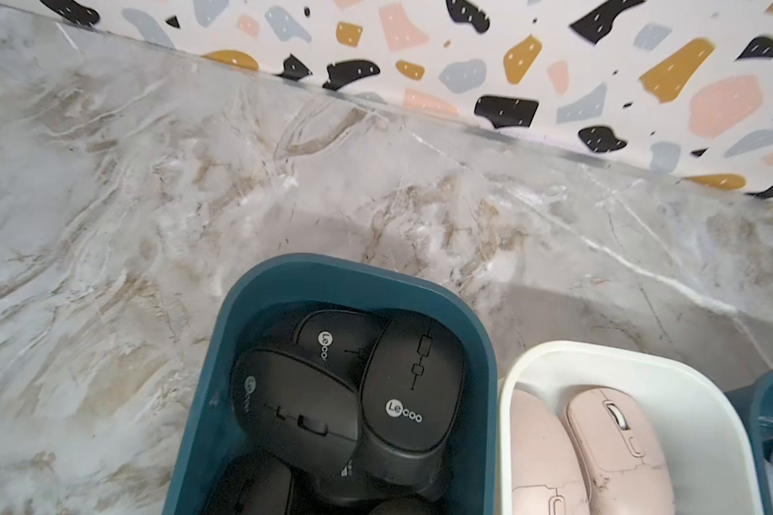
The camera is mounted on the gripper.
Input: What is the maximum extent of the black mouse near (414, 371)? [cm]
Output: 9.5 cm.
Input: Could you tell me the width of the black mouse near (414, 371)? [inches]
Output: 2.2 in.
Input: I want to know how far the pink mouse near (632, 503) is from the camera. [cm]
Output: 27.0 cm.
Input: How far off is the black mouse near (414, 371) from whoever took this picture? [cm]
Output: 25.4 cm.
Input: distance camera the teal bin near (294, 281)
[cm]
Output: 27.2 cm.
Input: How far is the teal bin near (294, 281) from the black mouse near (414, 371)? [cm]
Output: 9.0 cm.
